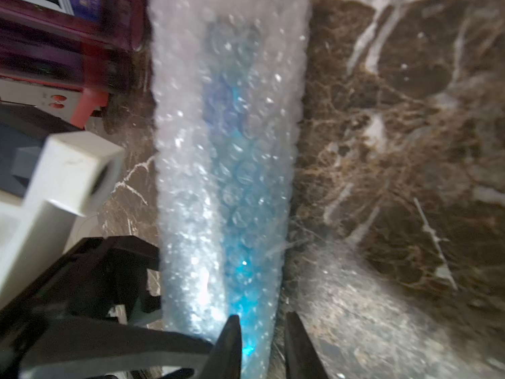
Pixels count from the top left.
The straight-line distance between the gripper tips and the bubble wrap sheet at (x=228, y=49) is 10.4cm.
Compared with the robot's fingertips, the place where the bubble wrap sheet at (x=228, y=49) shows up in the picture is higher.
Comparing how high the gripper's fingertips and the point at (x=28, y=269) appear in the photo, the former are lower.
